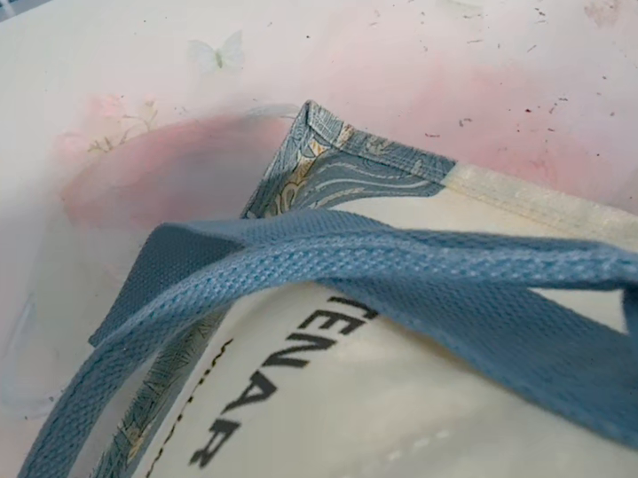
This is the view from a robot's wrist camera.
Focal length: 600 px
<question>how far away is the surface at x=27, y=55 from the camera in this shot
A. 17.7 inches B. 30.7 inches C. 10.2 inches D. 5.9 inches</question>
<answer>A. 17.7 inches</answer>
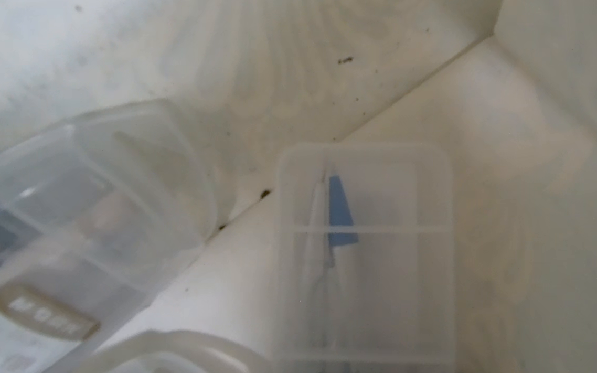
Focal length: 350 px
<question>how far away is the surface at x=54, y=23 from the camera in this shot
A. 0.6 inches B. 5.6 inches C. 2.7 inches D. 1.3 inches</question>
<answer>C. 2.7 inches</answer>
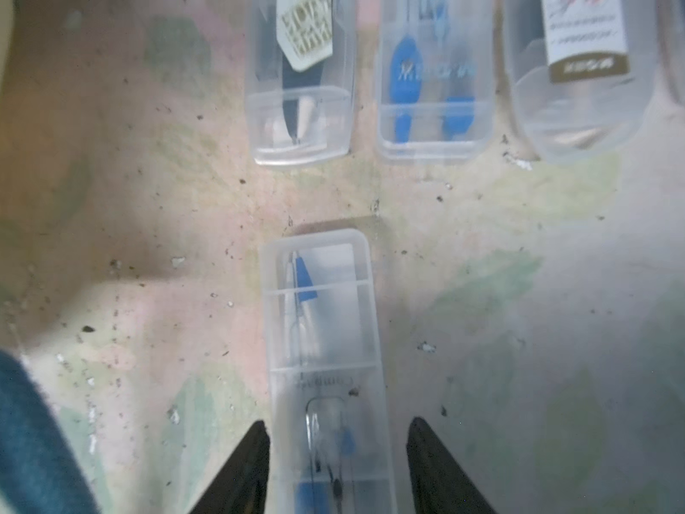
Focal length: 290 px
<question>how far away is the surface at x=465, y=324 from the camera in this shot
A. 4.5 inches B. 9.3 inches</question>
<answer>A. 4.5 inches</answer>
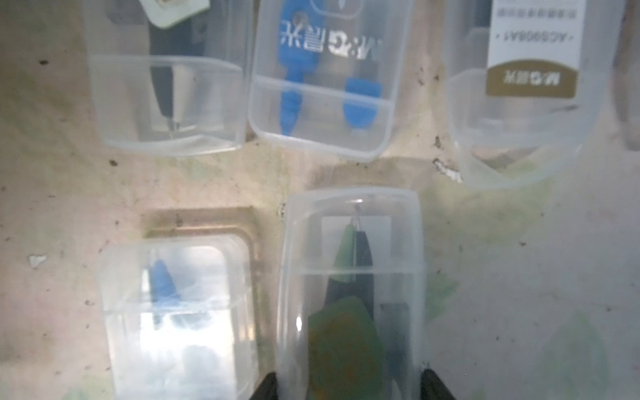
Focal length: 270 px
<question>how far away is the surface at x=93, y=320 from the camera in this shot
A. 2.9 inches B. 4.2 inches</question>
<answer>B. 4.2 inches</answer>
